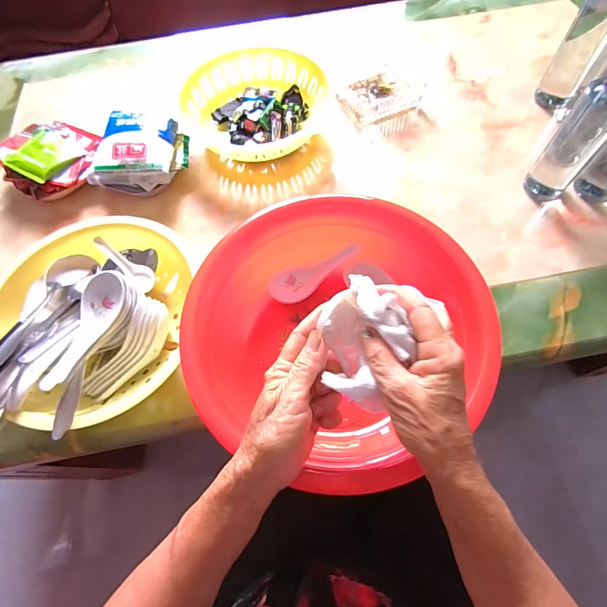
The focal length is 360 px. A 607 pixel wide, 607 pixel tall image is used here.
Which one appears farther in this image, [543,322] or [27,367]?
[543,322]

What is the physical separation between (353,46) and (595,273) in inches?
23.37

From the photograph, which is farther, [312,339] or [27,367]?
[27,367]

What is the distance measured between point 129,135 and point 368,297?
474 millimetres

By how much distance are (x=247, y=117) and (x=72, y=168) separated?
279 mm

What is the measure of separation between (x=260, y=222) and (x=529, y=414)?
2.533 ft

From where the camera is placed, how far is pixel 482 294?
0.360 m

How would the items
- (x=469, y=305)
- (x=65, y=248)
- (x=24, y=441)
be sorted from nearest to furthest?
(x=469, y=305), (x=24, y=441), (x=65, y=248)

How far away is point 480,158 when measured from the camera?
56.9cm

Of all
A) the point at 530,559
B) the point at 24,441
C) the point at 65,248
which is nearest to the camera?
the point at 530,559

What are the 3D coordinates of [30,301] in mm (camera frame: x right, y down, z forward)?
(-330, -3, 436)

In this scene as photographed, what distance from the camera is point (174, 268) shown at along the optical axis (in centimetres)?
47.3

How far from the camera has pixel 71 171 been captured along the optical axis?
1.788 ft

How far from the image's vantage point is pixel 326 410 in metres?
0.304

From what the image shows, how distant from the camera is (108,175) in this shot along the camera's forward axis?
0.532 meters

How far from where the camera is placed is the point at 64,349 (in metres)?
0.391

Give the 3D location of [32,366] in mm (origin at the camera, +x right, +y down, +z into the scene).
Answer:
(-278, 64, 370)

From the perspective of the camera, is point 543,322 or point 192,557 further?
point 543,322

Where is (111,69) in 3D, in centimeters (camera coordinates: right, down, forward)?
(-38.3, -46.8, 72.1)

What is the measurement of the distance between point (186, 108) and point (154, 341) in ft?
1.264

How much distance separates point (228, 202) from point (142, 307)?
21.9 cm

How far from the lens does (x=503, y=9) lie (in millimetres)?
713

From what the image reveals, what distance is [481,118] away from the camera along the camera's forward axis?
0.601m
